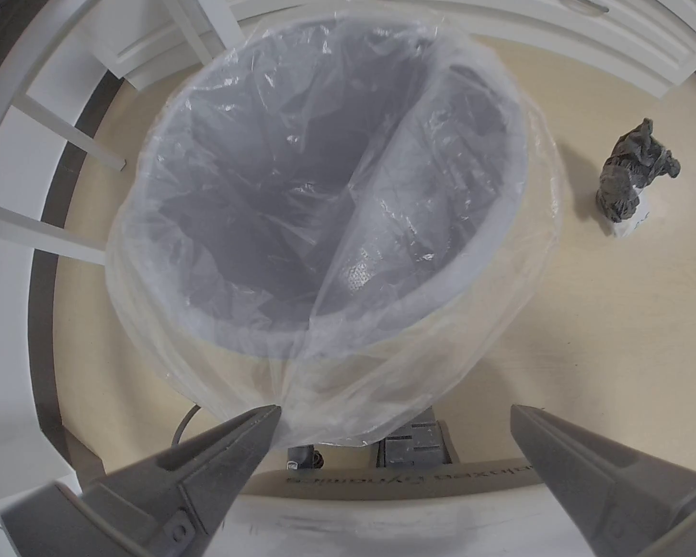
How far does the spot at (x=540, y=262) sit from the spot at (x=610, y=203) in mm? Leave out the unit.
142
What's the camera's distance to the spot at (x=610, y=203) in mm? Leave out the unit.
225
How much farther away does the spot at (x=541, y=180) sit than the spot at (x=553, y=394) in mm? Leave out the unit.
49
